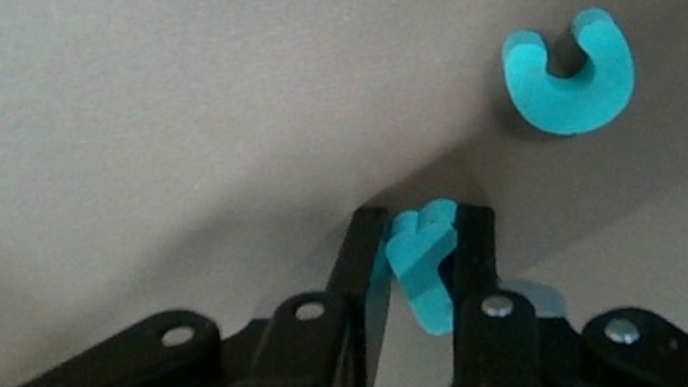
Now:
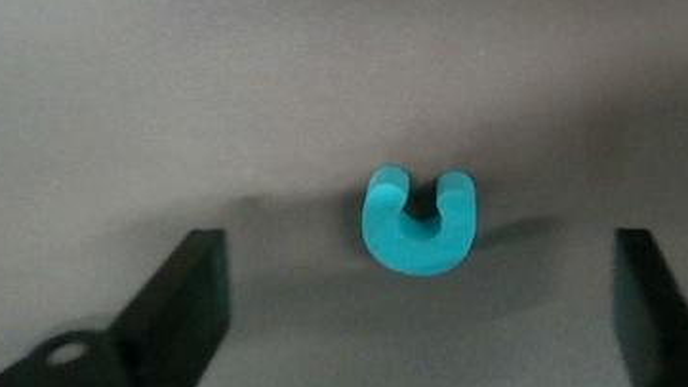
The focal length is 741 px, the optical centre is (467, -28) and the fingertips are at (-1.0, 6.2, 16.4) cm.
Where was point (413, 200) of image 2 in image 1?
[554, 58]
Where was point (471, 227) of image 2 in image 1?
[627, 55]
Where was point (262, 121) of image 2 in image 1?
[367, 39]
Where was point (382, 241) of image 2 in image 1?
[540, 108]
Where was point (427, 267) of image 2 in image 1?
[601, 115]
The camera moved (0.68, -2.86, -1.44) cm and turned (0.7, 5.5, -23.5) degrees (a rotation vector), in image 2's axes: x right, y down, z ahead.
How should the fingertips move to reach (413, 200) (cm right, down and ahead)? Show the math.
Same point in image 1: (554, 58)
Lens distortion: small
Without the rotation = (554, 58) rotated by (-0.7, -5.5, 23.5) degrees = (441, 80)
Parallax in y = 80 − 200 = -120 px
Pixels from centre = 80 − (-28) = 108 px
Depth = (focal length × move down − pixels from centre × move ahead) / parallax = (741 × (-2.86) − 108 × (-1.44)) / (-120) = (-2119.26 − (-155.52)) / (-120) = -1963.74 / (-120) = 16.4 cm
Right of the camera = (x − centre x) × depth / focal length = (413 − 467) × 16.4 / 741 = -1.2 cm
Down from the camera = (y − centre y) × depth / focal length = (200 − (-28)) × 16.4 / 741 = 5.0 cm
From the fingertips = (right, down, depth) − fingertips = (-1.2, 5.0, 16.4) − (-1.0, 6.2, 16.4) = (-0.2, -1.2, 0.0) cm
Is that point where the fingertips would close? maybe
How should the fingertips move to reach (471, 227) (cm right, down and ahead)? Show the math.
Same point in image 1: (627, 55)
Lens distortion: small
Without the rotation = (627, 55) rotated by (-0.7, -5.5, 23.5) degrees = (509, 105)
Parallax in y = 105 − 227 = -122 px
Pixels from centre = 105 − (-28) = 133 px
Depth = (focal length × move down − pixels from centre × move ahead) / parallax = (741 × (-2.86) − 133 × (-1.44)) / (-122) = (-2119.26 − (-191.52)) / (-122) = -1927.74 / (-122) = 15.8 cm
Right of the camera = (x − centre x) × depth / focal length = (471 − 467) × 15.8 / 741 = 0.1 cm
Down from the camera = (y − centre y) × depth / focal length = (227 − (-28)) × 15.8 / 741 = 5.4 cm
From the fingertips = (right, down, depth) − fingertips = (0.1, 5.4, 15.8) − (-1.0, 6.2, 16.4) = (1.1, -0.8, -0.6) cm
Is that point where the fingertips would close? yes
